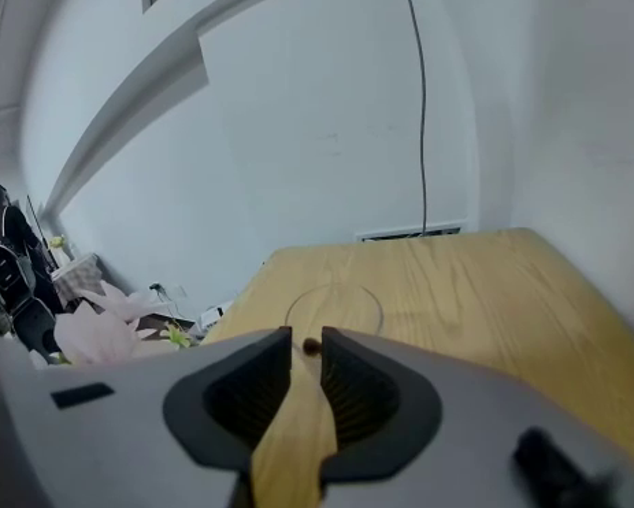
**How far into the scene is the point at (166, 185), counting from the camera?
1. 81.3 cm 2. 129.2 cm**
1.

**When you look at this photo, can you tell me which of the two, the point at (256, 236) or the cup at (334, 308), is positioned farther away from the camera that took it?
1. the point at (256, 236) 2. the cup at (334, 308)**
1.

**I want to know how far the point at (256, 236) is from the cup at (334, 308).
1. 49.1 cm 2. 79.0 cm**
1.

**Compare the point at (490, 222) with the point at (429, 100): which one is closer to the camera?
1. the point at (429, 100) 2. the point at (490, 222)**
1.

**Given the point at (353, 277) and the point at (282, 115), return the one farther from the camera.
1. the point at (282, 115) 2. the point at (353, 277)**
1.

